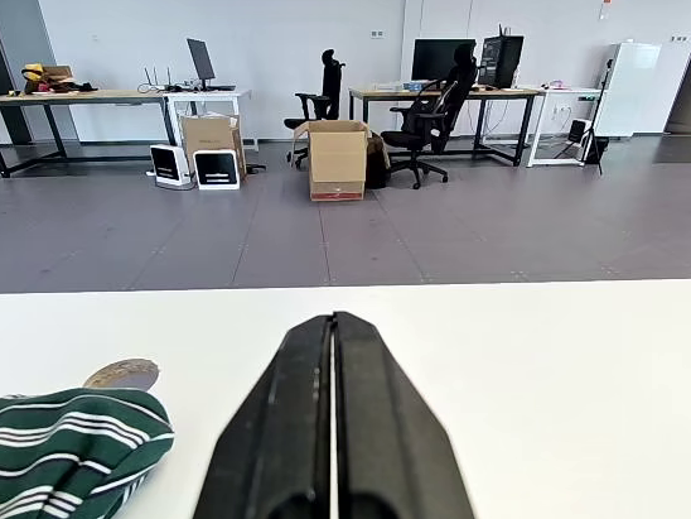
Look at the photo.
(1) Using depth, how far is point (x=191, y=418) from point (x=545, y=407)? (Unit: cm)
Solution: 27.9 centimeters
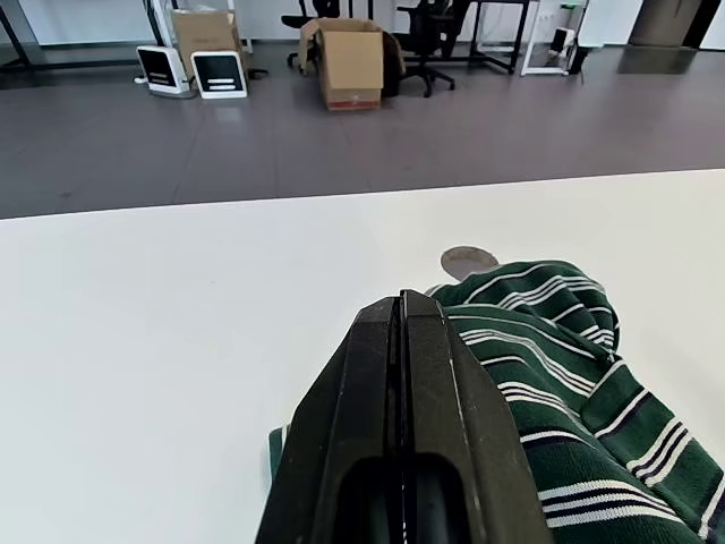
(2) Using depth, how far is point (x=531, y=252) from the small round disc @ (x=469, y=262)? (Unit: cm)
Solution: 6.5 centimeters
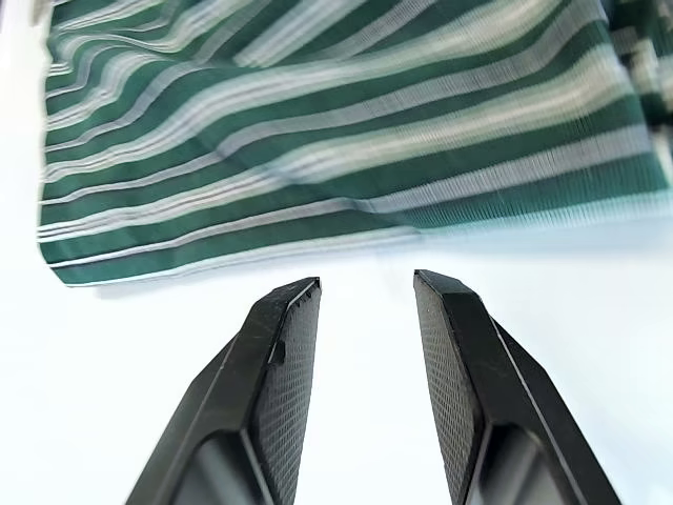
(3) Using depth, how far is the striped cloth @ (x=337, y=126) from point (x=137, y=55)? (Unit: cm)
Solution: 17.3 centimeters
